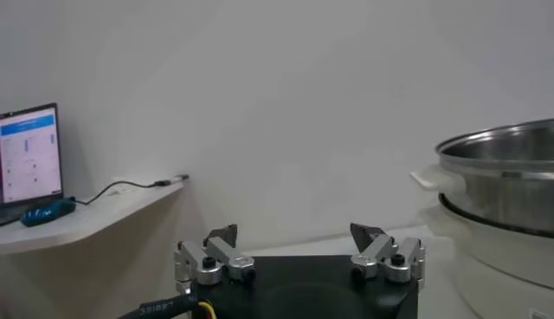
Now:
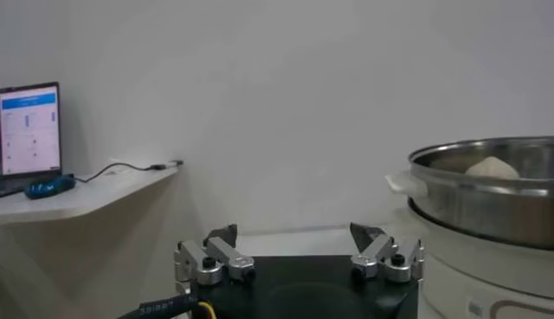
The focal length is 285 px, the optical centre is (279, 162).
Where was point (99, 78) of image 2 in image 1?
[98, 96]
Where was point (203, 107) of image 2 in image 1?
[206, 117]
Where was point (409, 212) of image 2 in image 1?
[443, 212]
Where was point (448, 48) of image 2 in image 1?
[462, 32]
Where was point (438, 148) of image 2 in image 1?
[469, 137]
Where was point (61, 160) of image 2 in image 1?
[62, 184]
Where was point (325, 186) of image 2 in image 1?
[341, 191]
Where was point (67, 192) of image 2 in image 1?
[67, 215]
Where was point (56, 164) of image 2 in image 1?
[58, 188]
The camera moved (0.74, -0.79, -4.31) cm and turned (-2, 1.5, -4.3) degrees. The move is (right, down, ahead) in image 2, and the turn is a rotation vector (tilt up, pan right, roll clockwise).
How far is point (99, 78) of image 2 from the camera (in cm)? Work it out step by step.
Same point in image 1: (98, 96)
Lens distortion: small
With the camera's turn undone = (98, 96) rotated by (2, -1.5, 4.3) degrees = (92, 70)
Parallax in y = 70 − 78 = -8 px, too small to triangulate
Depth by eye ≈ 74.7 cm
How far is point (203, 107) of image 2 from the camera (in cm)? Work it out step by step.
Same point in image 1: (206, 117)
Lens distortion: small
With the camera's turn undone = (206, 117) rotated by (2, -1.5, 4.3) degrees = (202, 101)
Parallax in y = 101 − 107 = -6 px, too small to triangulate
Depth by eye ≈ 72.8 cm
